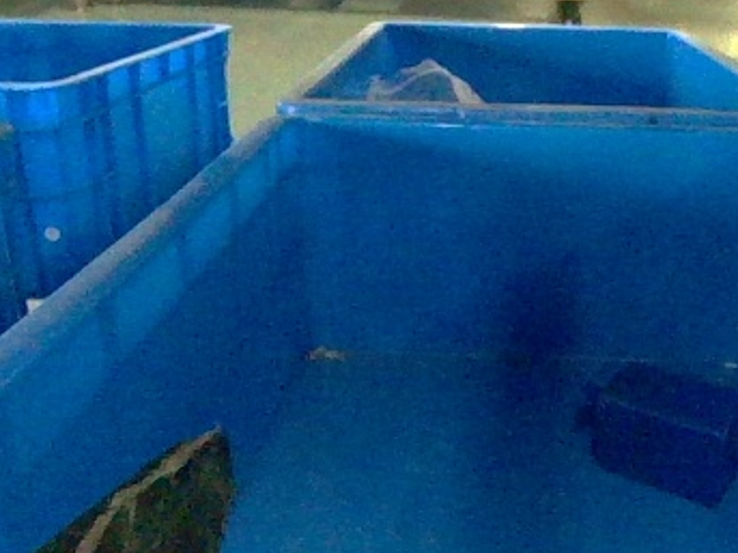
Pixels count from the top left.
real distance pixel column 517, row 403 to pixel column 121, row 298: 0.276 m
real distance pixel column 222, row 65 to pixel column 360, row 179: 0.514 m
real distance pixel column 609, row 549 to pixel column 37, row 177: 0.469 m
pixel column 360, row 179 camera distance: 0.539 m
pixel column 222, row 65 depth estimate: 0.997 m
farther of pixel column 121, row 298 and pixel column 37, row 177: pixel column 37, row 177
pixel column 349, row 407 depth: 0.519 m
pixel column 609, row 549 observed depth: 0.399 m
